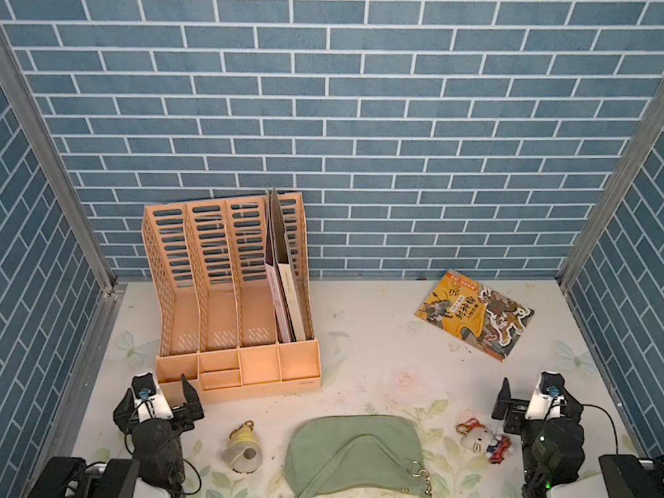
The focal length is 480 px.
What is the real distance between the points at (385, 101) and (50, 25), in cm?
59.6
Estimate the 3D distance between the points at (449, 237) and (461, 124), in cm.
29.1
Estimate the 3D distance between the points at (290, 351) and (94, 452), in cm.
42.9
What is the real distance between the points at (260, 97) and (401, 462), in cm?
73.4
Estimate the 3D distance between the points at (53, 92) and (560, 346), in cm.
117.9
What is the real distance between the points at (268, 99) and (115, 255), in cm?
57.6
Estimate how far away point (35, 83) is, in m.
0.886
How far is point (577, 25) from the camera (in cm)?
82.0
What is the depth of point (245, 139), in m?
0.973
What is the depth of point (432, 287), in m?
1.226
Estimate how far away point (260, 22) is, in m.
0.807
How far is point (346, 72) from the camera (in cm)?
87.4
